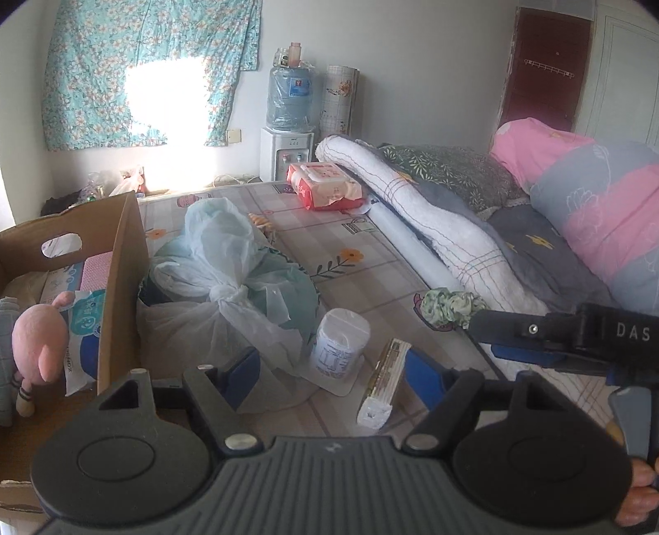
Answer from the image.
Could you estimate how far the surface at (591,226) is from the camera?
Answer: 0.47 metres.
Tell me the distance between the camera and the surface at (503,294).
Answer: 0.36 metres.
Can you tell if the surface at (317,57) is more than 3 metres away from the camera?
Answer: No.
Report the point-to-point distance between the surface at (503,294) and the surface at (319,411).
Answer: 0.27 metres.
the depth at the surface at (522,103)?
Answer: 2.03 metres.
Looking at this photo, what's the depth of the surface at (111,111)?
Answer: 1.21 metres.
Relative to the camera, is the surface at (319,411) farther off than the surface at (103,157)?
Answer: No.
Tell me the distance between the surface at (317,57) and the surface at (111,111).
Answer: 1.29 metres.
